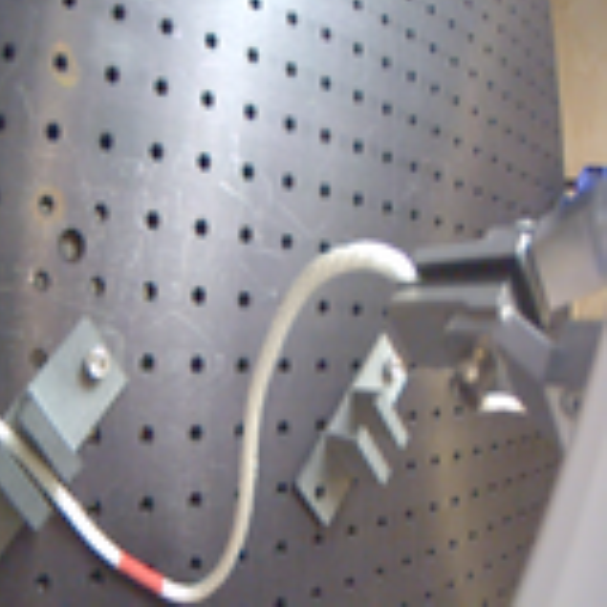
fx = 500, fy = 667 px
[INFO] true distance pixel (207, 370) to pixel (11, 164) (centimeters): 11.4
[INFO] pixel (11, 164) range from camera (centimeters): 18.2
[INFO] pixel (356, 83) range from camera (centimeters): 29.4
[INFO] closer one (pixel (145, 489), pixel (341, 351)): pixel (145, 489)
